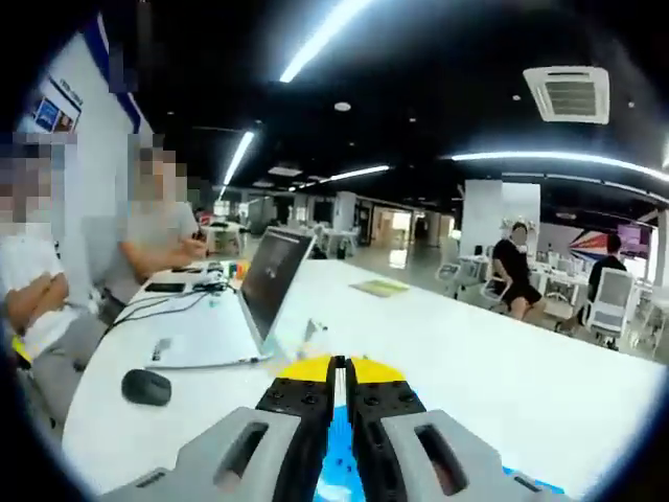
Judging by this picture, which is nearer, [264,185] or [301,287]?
[301,287]

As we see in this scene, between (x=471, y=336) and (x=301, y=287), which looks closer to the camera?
(x=471, y=336)

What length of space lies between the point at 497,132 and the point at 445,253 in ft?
6.31

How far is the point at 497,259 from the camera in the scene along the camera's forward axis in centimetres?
189.1

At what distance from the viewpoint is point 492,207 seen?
401.9 cm

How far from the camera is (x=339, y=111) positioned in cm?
263.8

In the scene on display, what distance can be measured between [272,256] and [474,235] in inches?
200.97

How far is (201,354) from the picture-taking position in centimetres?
32.8

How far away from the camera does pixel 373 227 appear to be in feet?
15.88

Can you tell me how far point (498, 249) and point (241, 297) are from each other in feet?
7.90

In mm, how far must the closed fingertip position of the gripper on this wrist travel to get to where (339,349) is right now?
356

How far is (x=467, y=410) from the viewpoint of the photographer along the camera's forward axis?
246mm

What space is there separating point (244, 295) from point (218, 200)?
501.6 cm

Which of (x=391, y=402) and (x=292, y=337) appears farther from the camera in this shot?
(x=292, y=337)

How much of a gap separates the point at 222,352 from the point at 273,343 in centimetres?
12.1

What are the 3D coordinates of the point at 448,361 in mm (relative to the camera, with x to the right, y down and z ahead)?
(240, 240, 402)

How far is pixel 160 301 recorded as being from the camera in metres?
0.50

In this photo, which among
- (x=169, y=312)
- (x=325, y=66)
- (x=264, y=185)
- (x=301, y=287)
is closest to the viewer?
(x=169, y=312)

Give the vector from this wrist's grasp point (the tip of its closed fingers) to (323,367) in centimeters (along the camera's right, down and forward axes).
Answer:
(-1.9, -0.4, -3.9)

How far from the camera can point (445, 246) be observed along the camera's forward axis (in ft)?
8.80

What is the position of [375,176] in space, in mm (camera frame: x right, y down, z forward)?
(801, -1709, 4710)

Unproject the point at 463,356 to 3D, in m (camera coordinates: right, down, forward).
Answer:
(0.289, 0.243, 0.417)

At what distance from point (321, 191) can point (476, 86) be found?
3783 millimetres

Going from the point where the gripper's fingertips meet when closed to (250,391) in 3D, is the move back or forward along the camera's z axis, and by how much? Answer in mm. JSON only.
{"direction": "forward", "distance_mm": 151}

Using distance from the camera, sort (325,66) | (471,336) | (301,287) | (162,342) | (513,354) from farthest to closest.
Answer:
(325,66), (301,287), (471,336), (513,354), (162,342)

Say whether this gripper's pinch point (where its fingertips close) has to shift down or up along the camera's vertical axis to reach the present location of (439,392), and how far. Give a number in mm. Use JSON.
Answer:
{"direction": "down", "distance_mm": 193}

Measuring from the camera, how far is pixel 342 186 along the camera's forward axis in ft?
15.54
